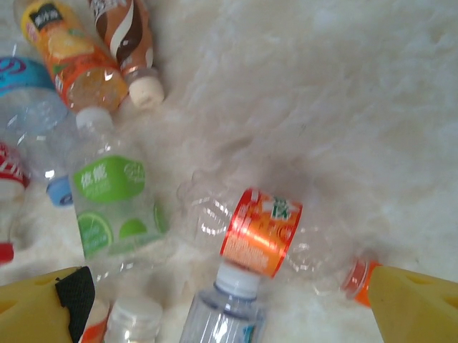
In the unaltered camera image, is the blue label at pixel [19, 73] to the right or left of the gripper?
left
Horizontally speaking, is the orange-label bottle at pixel [262, 226] between the blue label at pixel [19, 73] and the right edge of the image?
yes
If depth keying removed only the more distant of the blue label at pixel [19, 73] and the orange-label bottle at pixel [262, 226], would the orange-label bottle at pixel [262, 226] disappear from the picture?
no
Which of the orange-label bottle at pixel [262, 226] or the blue label at pixel [19, 73] would a ball rolled straight from the camera at constant speed hit first, if aimed at each in turn?
the orange-label bottle
